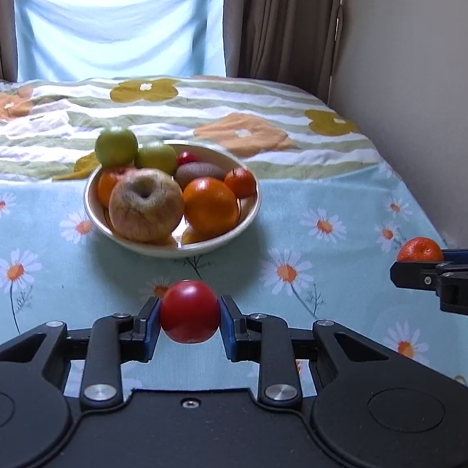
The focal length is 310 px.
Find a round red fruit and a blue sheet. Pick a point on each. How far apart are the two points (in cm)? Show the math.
Round red fruit: at (190, 314), depth ~ 13.6 cm
Blue sheet: at (134, 21), depth ~ 127.8 cm
Offset in the image plane ~ 117.0 cm
Depth offset = 127.8 - 13.6 = 114.2 cm
Straight-line distance = sqrt(offset in the image plane**2 + depth offset**2) = sqrt(117.0**2 + 114.2**2) = 163.5 cm
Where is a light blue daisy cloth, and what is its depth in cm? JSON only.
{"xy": [18, 258], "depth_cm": 30.7}
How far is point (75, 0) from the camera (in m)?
1.145
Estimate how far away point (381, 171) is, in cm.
45.2
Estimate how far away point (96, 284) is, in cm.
29.1
